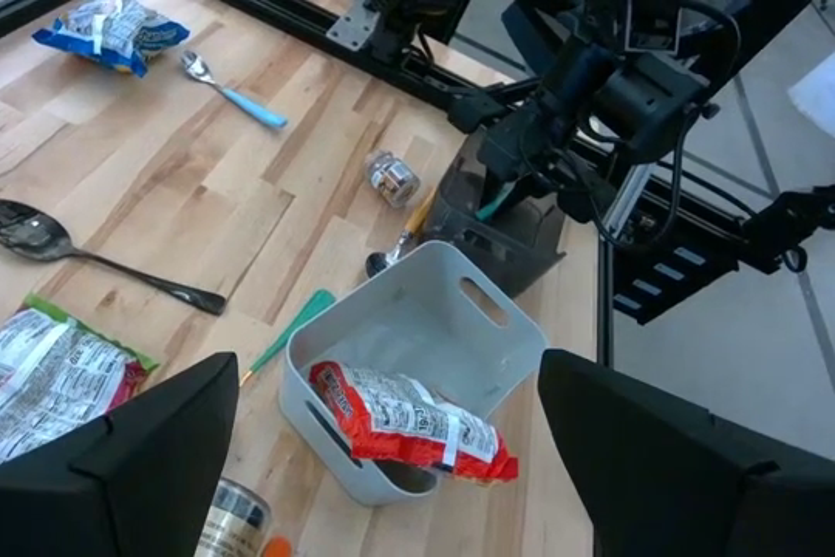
Which direction, as seen by the camera, would carry the red ramen packet located at <404, 426> toward the black spoon located at <28, 232> rather than away from it: right or left?
Left

Which is safer from a crop that removes the top part of the photo, the black spoon located at <28, 232> or the red ramen packet located at <404, 426>?
The red ramen packet

Which of the two gets the smaller horizontal pixel coordinate, the black spoon located at <28, 232> or the red ramen packet located at <404, 426>?
The black spoon

If pixel rows were numbered from the bottom of the photo upward, which of the red ramen packet located at <404, 426> or the black spoon located at <28, 232> would sit on a higher-numbered row?
The black spoon

